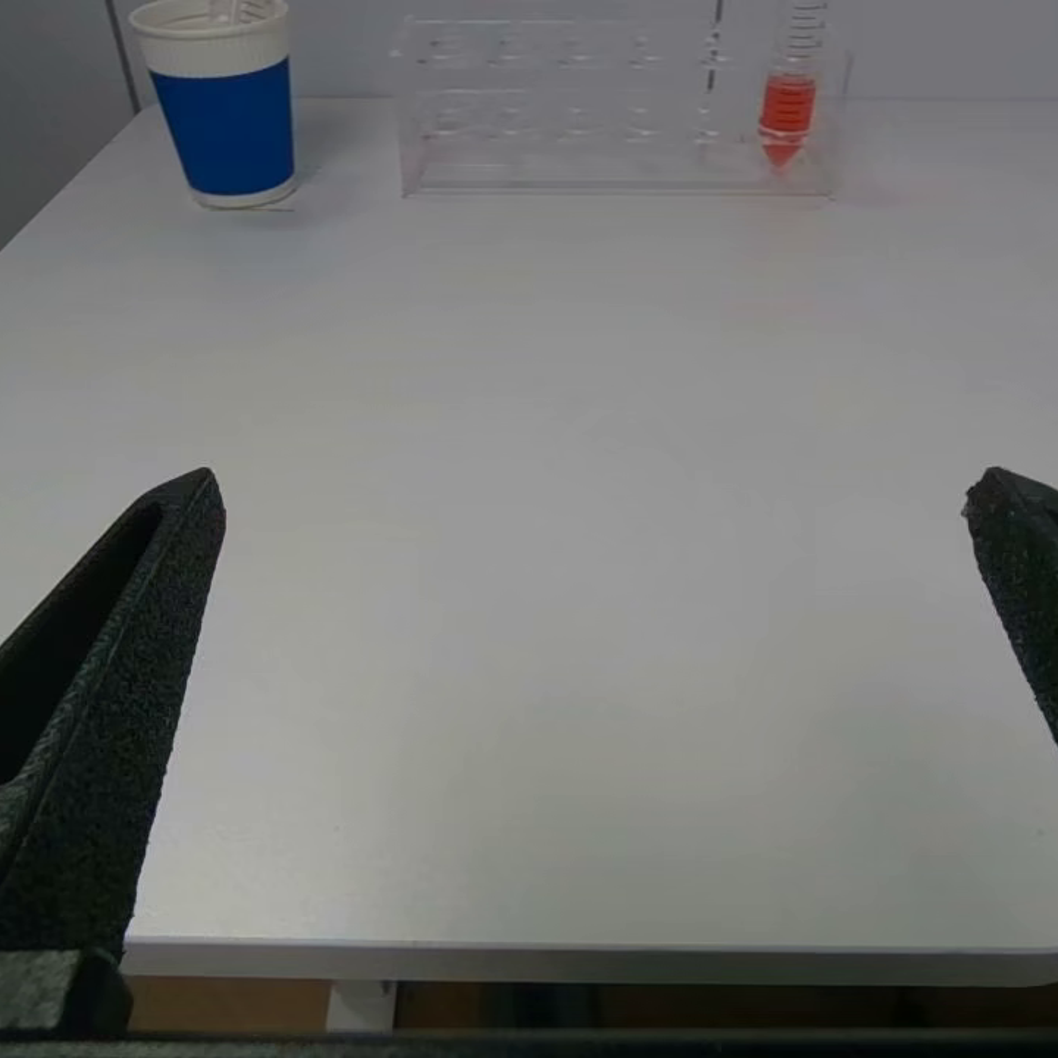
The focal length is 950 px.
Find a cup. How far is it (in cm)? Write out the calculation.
Location: (228, 103)
Opposite edges: (160, 106), (292, 100)
Size in the image = sqrt((292 - 160)^2 + (106 - 100)^2) = 132 px
Real size: about 6.6 cm
Depth = focal length * real size / size in the image = 950 * 6.6 / 132 = 47.5 cm
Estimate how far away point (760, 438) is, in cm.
35.2
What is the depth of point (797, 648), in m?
0.27
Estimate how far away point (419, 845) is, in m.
0.23
